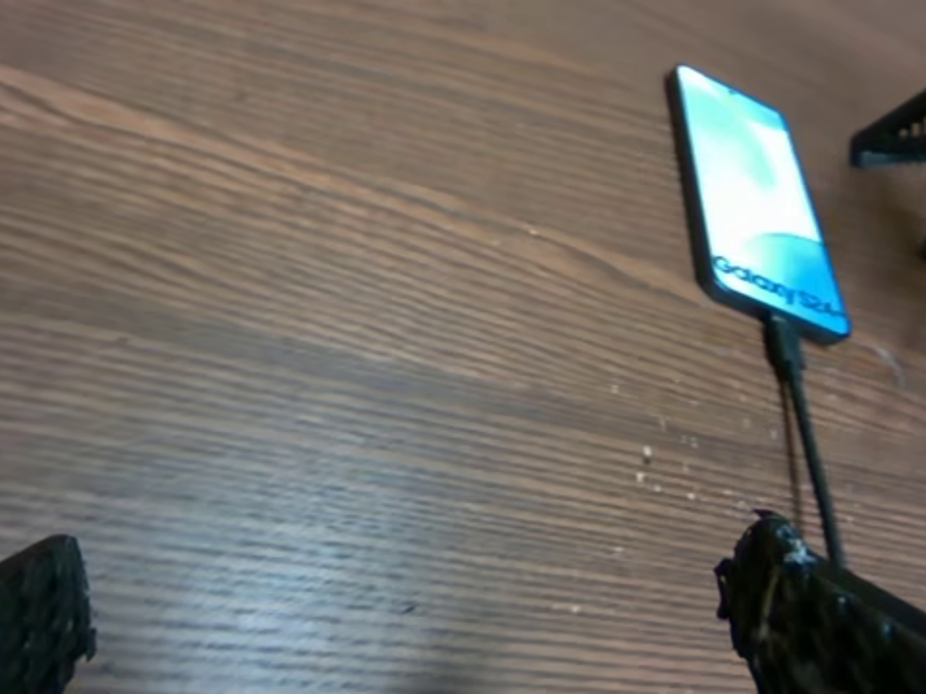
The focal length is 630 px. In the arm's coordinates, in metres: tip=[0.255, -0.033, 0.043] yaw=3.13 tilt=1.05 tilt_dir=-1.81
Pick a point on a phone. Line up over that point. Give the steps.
Phone: at (766, 276)
Spot straight below the gripper: (294, 618)
Offset right in the picture ≈ 0.188 m
Offset up in the picture ≈ 0.145 m
Picture right, in the arm's axes = (cos(yaw), sin(yaw)) = (cos(3.13), sin(3.13)) = (-1.000, 0.012)
Picture up, in the arm's axes = (-sin(yaw), cos(yaw)) = (-0.012, -1.000)
Move = offset right * picture right + offset up * picture up = 0.188 * (-1.000, 0.012) + 0.145 * (-0.012, -1.000) = (-0.190, -0.143) m
Goal = tip + move = (0.255, -0.033) + (-0.190, -0.143) = (0.065, -0.176) m
Length of the move = sqrt((-0.190)^2 + (-0.143)^2) = 0.238 m
Already lined up (within 0.02 m)? 0.238 >= 0.02, so no
